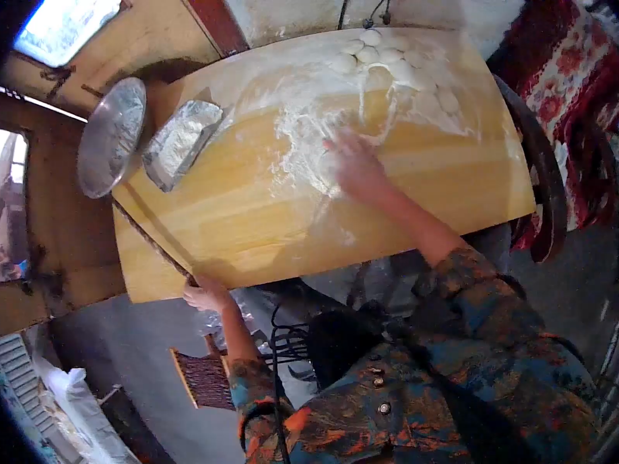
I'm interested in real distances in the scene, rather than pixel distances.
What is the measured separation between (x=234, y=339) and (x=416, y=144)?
1.829 feet

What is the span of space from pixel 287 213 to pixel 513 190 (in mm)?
567

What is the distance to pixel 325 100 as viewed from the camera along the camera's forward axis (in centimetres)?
47.2

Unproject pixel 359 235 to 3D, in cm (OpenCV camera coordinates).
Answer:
(9.9, 0.7, 46.3)

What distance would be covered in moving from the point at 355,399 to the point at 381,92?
1.889 feet

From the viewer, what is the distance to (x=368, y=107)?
0.47 meters

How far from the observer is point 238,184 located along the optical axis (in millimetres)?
489

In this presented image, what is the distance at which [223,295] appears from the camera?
0.46m

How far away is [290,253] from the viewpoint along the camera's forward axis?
0.47 metres

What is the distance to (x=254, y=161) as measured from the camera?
48.6 cm

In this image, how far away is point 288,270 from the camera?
1.562ft

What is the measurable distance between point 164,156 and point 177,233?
0.626 feet

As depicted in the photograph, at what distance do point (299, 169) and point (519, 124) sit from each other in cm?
63.8

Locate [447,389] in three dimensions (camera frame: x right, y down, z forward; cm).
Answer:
(13.2, 15.5, 16.6)

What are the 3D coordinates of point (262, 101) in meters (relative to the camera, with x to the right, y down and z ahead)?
(-0.111, -0.299, 0.481)

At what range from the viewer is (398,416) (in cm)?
17.1

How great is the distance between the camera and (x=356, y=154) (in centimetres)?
41.9
